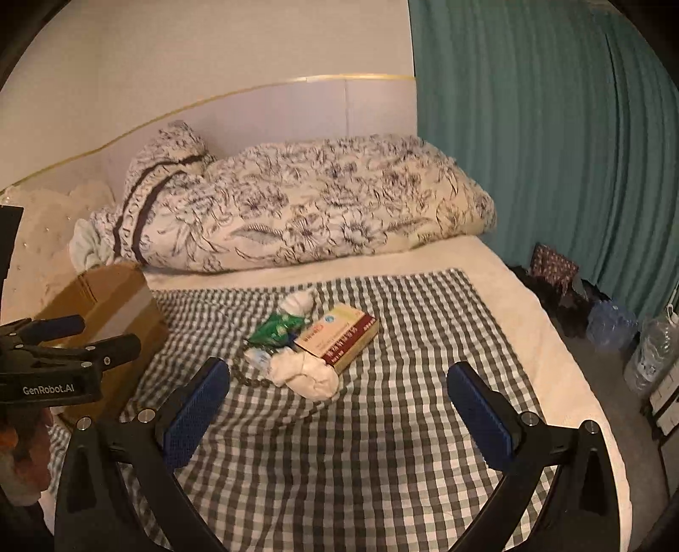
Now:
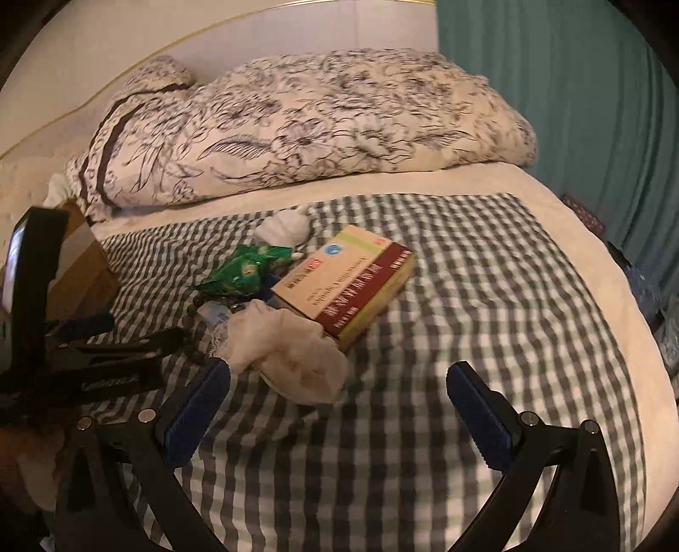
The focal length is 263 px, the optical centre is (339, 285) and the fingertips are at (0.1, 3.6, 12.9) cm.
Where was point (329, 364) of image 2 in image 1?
[330, 379]
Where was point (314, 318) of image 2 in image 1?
[320, 357]
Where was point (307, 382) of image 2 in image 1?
[317, 389]
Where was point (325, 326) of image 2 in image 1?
[327, 361]
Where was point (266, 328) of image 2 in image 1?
[295, 362]
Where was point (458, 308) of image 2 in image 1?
[403, 351]
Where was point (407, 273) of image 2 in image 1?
[374, 332]
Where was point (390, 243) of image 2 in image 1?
[364, 314]
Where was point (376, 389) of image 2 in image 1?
[354, 393]
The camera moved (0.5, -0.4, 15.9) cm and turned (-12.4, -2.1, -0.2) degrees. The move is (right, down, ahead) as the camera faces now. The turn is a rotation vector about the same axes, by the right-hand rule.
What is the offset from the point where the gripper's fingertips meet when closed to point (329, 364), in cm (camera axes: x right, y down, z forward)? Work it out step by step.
Same point in image 1: (330, 379)
Lens distortion: too large to triangulate
Depth by eye: about 15.0 cm
Right of the camera: about -0.6 cm
Down from the camera: about 4.7 cm
From the fingertips = (right, down, depth) - fingertips = (-0.6, 4.7, 15.0) - (0.1, 3.6, 12.9) = (-0.7, 1.1, 2.1) cm
Between the fingers? no
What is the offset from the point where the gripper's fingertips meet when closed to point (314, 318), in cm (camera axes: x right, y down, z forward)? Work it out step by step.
Same point in image 1: (320, 357)
Lens distortion: too large to triangulate
Depth by eye: about 18.3 cm
Right of the camera = (x - centre x) * depth / focal length = (314 - 339) * 18.3 / 263 = -1.7 cm
Down from the camera = (y - centre y) * depth / focal length = (318 - 285) * 18.3 / 263 = 2.3 cm
From the fingertips = (right, down, depth) - fingertips = (-1.7, 2.3, 18.3) - (0.1, 3.6, 12.9) = (-1.8, -1.3, 5.4) cm
Between the fingers? no
